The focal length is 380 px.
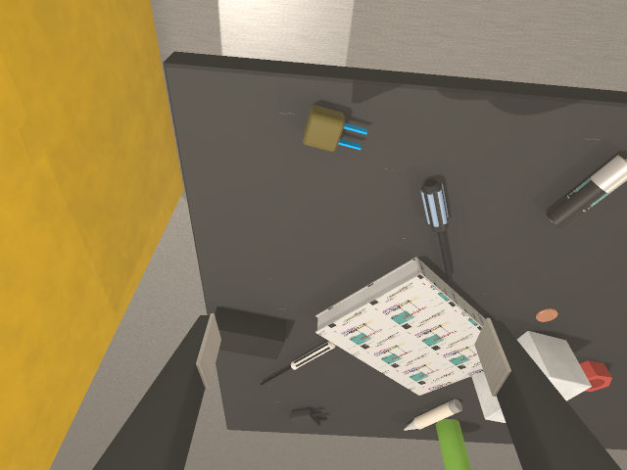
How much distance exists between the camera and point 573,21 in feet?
2.78

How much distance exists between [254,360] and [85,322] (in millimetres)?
367

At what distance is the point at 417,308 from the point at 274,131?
227 millimetres

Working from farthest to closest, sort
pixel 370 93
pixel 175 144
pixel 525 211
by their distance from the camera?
pixel 175 144
pixel 525 211
pixel 370 93

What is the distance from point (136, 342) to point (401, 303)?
1.69 metres

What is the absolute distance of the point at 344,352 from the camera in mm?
479

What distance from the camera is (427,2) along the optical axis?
2.722 ft

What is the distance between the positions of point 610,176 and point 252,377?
46.1cm

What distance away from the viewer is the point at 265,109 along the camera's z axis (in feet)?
0.89

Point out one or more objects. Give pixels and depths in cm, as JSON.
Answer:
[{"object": "box", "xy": [550, 361], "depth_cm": 41.4}, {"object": "book", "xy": [408, 328], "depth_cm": 40.5}, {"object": "battery", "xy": [589, 193], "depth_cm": 29.5}, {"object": "coin", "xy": [547, 314], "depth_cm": 41.8}, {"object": "screwdriver", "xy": [437, 216], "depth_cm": 31.2}, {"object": "block", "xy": [250, 333], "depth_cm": 41.0}]

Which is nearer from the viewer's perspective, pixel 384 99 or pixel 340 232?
pixel 384 99

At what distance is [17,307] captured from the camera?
1.638 feet

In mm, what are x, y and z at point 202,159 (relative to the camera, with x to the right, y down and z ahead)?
(-88, -60, 298)

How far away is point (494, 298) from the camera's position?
0.40 m

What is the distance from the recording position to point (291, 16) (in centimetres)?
85.2

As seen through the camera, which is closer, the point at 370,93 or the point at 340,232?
the point at 370,93

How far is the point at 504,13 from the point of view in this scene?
841 millimetres

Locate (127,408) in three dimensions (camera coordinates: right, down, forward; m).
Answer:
(-1.083, 1.015, 2.202)
